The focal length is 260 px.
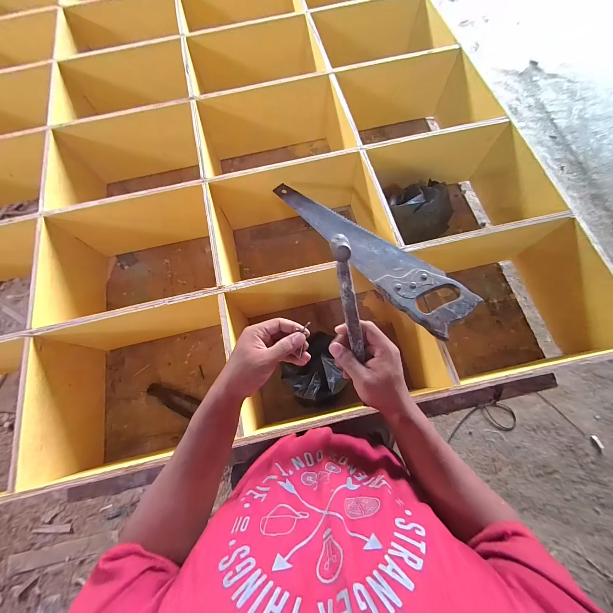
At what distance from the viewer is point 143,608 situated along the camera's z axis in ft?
0.756

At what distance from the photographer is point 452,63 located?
0.821 m

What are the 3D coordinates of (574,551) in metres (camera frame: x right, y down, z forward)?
(1.260, 1.151, 1.241)

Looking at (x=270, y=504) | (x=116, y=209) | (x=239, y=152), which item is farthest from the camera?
(x=239, y=152)

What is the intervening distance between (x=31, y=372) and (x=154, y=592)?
0.513 metres

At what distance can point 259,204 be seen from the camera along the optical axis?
2.643ft

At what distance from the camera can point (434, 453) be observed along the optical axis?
363mm

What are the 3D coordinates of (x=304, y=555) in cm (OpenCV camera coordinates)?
(-0.2, 22.0, 23.3)

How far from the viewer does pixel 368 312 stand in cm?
74.2

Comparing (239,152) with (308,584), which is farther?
(239,152)

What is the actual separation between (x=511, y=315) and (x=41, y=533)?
2.275 meters

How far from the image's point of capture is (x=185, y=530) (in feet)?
1.119

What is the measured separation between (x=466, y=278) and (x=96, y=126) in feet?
4.002

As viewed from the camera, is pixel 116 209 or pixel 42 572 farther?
pixel 42 572

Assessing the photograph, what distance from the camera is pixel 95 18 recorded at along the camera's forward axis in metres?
1.020

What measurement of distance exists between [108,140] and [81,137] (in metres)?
0.083

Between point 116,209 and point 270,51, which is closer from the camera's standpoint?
point 116,209

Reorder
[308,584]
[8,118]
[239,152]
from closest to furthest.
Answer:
[308,584]
[239,152]
[8,118]

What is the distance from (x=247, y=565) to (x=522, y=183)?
3.065 feet

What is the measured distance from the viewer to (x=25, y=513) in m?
1.370

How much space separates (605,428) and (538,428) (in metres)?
0.340

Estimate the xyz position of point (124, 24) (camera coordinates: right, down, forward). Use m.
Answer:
(-0.749, -1.161, 1.088)

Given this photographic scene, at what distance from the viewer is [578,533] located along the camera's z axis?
126.4 cm
